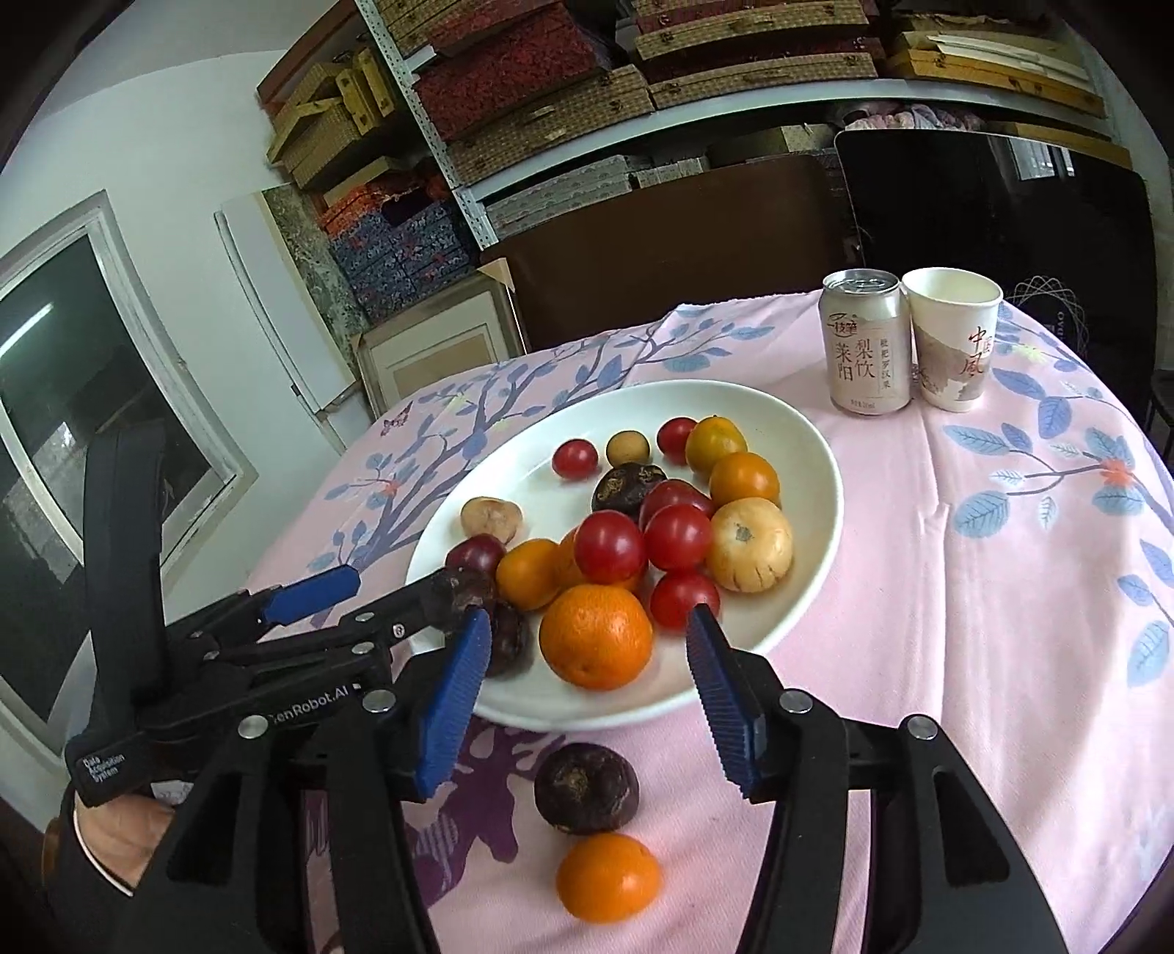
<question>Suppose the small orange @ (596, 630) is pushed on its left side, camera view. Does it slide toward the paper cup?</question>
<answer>yes</answer>
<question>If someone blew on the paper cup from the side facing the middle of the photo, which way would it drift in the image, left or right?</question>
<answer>right</answer>
